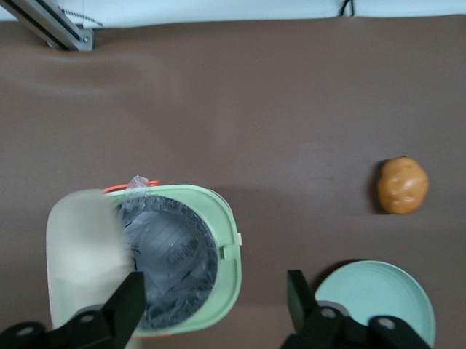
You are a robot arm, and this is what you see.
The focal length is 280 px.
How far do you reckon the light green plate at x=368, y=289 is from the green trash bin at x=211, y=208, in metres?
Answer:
0.321
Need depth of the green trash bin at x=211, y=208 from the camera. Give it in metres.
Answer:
0.306
